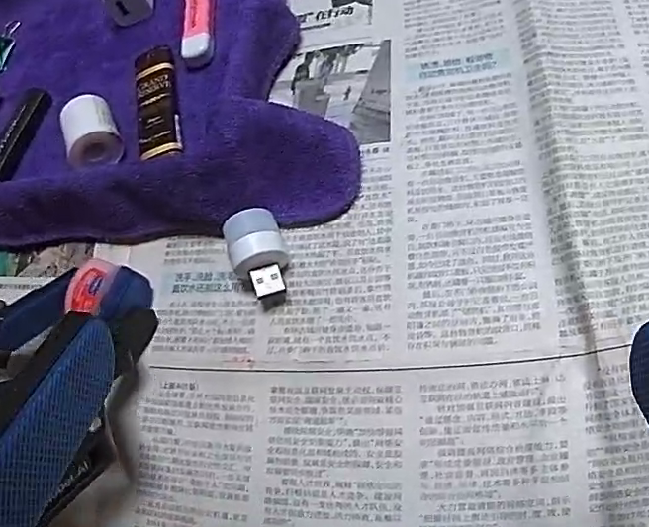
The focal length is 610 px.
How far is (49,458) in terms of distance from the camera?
0.091 m

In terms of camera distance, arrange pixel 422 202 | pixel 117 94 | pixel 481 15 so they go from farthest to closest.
pixel 117 94, pixel 481 15, pixel 422 202

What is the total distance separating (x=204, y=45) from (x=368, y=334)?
171mm

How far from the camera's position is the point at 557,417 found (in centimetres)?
19.4

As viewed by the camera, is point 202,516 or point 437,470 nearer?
point 437,470

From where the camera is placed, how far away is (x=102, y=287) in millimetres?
252

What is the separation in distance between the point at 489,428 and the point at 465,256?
6.6 centimetres

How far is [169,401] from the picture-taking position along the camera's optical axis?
0.245 meters

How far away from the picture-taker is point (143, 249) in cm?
27.7

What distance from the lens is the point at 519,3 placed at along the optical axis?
252 millimetres

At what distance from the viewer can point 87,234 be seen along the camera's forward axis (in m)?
0.283

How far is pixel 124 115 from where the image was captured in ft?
1.016

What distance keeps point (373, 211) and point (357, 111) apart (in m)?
0.051

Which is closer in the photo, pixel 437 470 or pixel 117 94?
pixel 437 470

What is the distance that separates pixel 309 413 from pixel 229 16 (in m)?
0.215

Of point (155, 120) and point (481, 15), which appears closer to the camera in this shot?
point (481, 15)

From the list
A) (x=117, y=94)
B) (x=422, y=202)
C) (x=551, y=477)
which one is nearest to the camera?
(x=551, y=477)

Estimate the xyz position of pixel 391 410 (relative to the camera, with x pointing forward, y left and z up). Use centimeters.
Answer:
(21.5, -2.3, -5.4)

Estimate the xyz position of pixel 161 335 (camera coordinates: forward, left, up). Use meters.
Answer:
(0.257, 0.070, -0.033)

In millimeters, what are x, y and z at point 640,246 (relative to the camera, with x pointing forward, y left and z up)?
(201, -114, 2)

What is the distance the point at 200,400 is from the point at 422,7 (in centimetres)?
20.9

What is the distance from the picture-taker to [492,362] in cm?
20.9

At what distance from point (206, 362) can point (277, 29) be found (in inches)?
6.18
